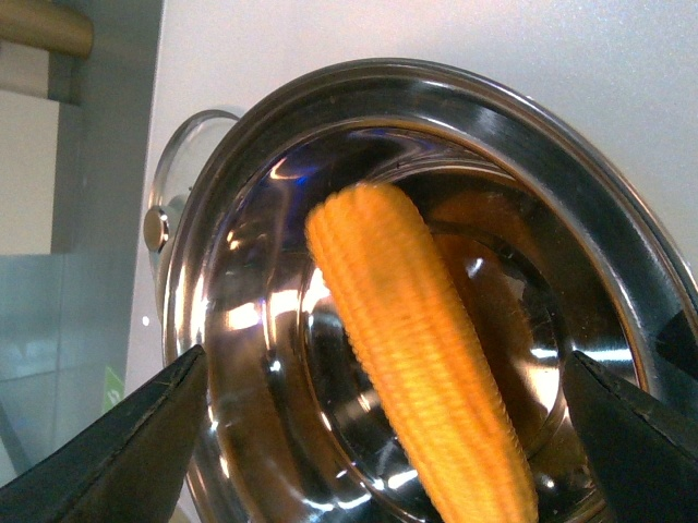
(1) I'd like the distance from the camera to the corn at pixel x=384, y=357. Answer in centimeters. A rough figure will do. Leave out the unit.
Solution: 18
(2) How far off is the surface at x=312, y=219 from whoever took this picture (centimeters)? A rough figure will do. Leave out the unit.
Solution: 20
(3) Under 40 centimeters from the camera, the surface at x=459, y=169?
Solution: yes
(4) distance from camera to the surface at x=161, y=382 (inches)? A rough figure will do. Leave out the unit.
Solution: 3
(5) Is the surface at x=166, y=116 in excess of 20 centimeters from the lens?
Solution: yes
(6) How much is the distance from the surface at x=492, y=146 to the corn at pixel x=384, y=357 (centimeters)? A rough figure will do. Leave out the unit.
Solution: 10
